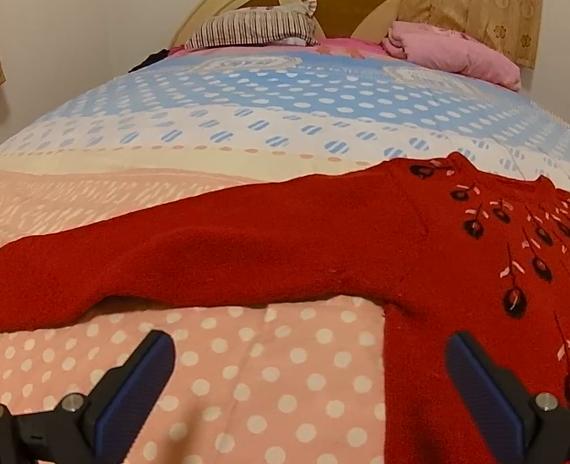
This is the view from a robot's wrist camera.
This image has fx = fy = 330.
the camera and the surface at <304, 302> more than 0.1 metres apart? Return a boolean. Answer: true
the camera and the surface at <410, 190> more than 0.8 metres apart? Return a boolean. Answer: false
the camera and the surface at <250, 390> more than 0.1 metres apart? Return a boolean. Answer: true
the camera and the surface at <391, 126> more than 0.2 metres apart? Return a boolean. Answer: true
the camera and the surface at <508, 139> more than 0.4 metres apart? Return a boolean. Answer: true
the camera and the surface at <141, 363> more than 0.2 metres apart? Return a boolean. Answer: false
